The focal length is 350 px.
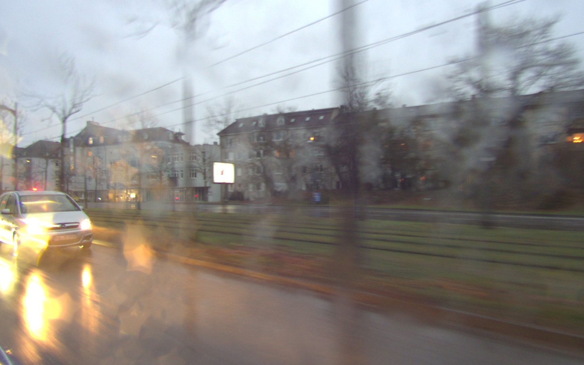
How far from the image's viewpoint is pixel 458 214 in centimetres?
2182

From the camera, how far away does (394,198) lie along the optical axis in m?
31.2

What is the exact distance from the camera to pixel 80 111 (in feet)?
51.5

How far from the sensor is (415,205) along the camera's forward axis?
28.2 m

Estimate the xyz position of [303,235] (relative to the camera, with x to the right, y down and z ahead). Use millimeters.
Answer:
(356, 1667, 11294)

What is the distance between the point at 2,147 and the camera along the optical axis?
863 inches

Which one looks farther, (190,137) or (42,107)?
(42,107)

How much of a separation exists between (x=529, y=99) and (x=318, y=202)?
61.8ft

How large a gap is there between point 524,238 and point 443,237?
2063mm

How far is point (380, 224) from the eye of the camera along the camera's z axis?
15.2 metres

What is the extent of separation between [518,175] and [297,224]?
58.8 feet

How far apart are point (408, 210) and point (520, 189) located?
731cm

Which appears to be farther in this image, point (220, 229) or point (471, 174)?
point (471, 174)

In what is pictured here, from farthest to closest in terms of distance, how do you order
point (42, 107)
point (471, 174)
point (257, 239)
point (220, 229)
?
point (471, 174) > point (42, 107) > point (220, 229) > point (257, 239)

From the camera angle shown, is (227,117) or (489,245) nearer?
(489,245)

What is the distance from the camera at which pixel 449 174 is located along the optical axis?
29.3m

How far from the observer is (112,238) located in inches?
401

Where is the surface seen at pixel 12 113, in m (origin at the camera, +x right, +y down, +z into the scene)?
(-15.37, -3.70, 18.84)

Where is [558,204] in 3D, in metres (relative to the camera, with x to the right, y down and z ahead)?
(15.78, 1.30, 21.00)

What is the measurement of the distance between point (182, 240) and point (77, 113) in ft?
34.7

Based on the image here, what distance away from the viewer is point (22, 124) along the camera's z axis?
22.7 metres

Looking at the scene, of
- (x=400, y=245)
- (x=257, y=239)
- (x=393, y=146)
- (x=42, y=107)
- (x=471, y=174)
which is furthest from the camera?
(x=393, y=146)

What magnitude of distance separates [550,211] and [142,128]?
30256 millimetres
